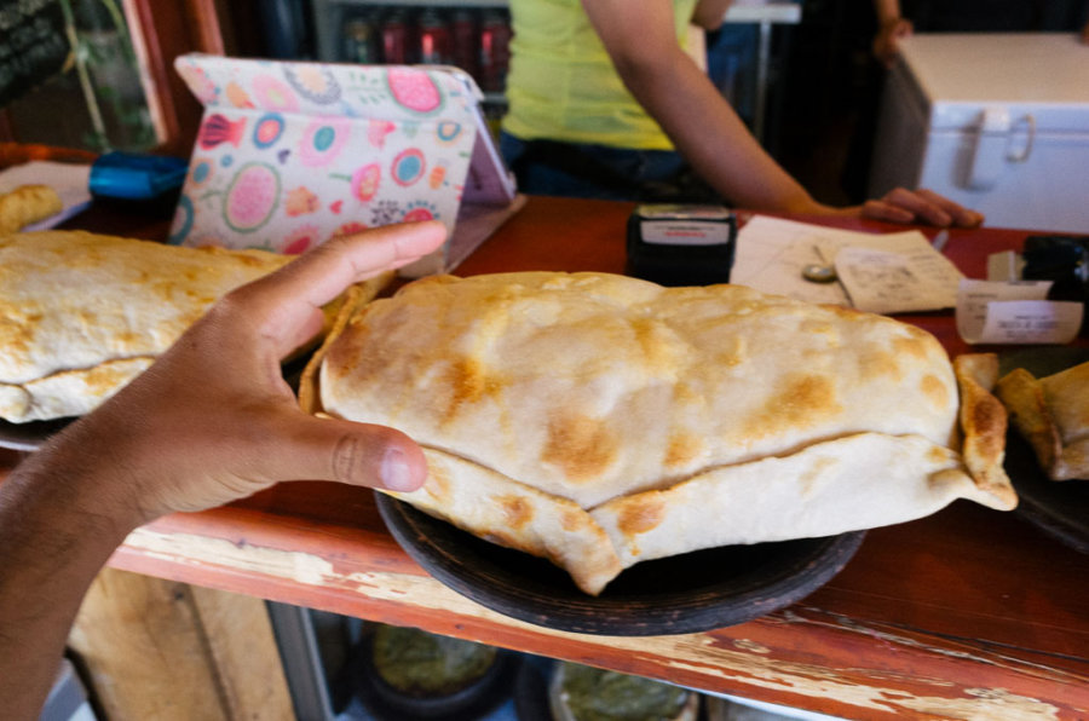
Q1. What length does the floral patterned tablet case have? In metres, please.
A1. 0.213 meters.

Q2. What's the overall length of the empanada on counter near x=658, y=413? In metres, please.
A2. 0.291 meters.

Q3. how long is the beverage can near x=494, y=51 actually, not in the image
In metres, please.
A3. 0.126 meters.

